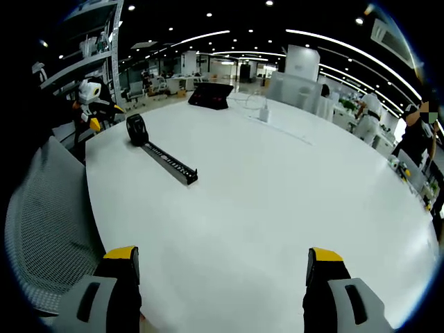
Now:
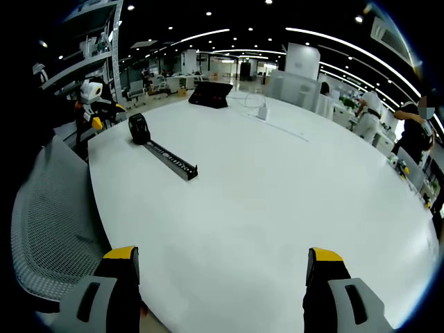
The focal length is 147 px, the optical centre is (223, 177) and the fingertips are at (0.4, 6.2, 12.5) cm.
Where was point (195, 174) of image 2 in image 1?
[194, 179]
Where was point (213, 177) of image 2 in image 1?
[213, 180]
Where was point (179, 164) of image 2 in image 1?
[178, 167]
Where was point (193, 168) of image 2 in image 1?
[193, 172]
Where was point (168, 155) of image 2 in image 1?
[167, 158]
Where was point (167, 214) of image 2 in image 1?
[165, 219]
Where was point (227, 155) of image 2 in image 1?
[227, 158]
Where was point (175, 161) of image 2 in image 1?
[173, 164]
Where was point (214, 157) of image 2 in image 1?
[214, 160]
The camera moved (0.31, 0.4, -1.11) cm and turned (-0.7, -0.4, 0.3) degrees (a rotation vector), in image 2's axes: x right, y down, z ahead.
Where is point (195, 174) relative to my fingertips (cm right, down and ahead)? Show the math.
Match in image 1: (194, 179)
Lens distortion: small
Corrected for the turn = (194, 179) rotated by (0.7, 0.4, -0.3) degrees = (195, 177)
Shift in y = 177 - 174 = 3 px, too small to triangulate
Estimated depth ~ 27.8 cm
Right of the camera = (x - centre x) * depth / focal length = (195 - 223) * 27.8 / 147 = -5.3 cm
Down from the camera = (y - centre y) * depth / focal length = (174 - 177) * 27.8 / 147 = -0.6 cm
Offset = (right, down, depth) - fingertips = (-5.3, -0.6, 27.8) - (0.4, 6.2, 12.5) = (-5.7, -6.8, 15.3) cm
Between the fingers? no
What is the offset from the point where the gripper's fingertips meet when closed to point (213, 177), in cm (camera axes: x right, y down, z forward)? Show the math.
Match in image 1: (213, 180)
Lens distortion: small
Corrected for the turn = (213, 180) rotated by (0.7, 0.4, -0.3) degrees = (214, 178)
Shift in x = 214 - 213 = 1 px, too small to triangulate
Estimated depth ~ 28.3 cm
Right of the camera = (x - centre x) * depth / focal length = (213 - 223) * 28.3 / 147 = -1.9 cm
Down from the camera = (y - centre y) * depth / focal length = (177 - 177) * 28.3 / 147 = 0.0 cm
Offset = (right, down, depth) - fingertips = (-1.9, 0.0, 28.3) - (0.4, 6.2, 12.5) = (-2.3, -6.2, 15.8) cm
Between the fingers? no
